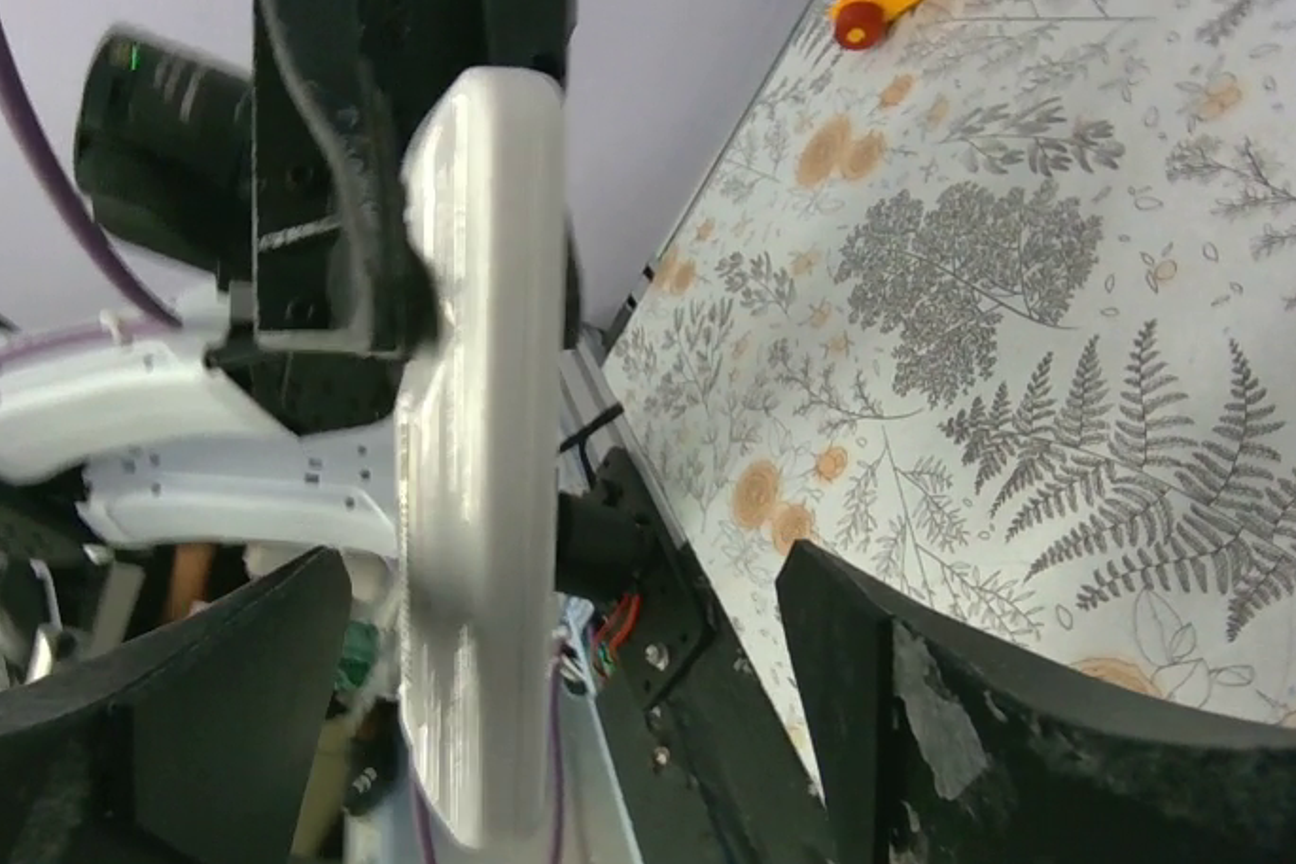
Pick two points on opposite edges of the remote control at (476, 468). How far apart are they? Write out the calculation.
True span ≈ 12.4 cm
Endpoints: (465, 847), (489, 69)
Span in the image = sqrt((489 - 465)^2 + (847 - 69)^2) = 778 px
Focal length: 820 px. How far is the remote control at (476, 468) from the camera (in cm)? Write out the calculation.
Distance from the camera = focal length * true span / span in the image = 820 * 12.4 / 778 = 13.1 cm
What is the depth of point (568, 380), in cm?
73.5
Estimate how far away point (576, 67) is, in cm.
65.2
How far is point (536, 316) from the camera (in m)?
0.122
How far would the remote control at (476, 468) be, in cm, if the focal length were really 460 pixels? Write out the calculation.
Distance from the camera = focal length * true span / span in the image = 460 * 12.4 / 778 = 7.3 cm
